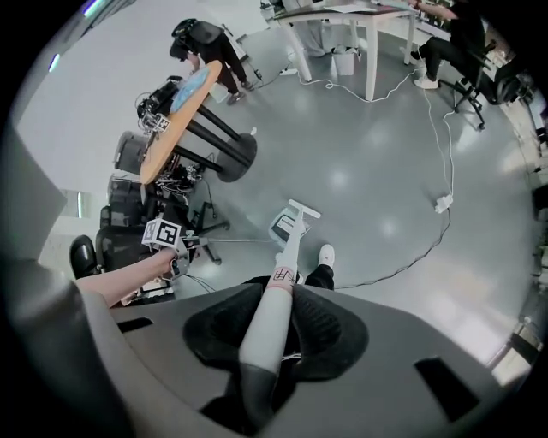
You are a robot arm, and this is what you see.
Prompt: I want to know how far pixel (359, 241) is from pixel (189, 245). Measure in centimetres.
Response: approx 96.2 centimetres

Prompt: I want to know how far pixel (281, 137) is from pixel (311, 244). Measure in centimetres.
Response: approx 101.1 centimetres

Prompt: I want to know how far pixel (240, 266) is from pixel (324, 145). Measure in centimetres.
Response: approx 133.5 centimetres

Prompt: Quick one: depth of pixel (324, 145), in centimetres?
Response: 93.4 centimetres, roughly.

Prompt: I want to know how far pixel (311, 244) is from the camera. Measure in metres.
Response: 0.932 metres from the camera.

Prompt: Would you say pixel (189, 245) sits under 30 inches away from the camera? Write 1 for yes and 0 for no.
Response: 1

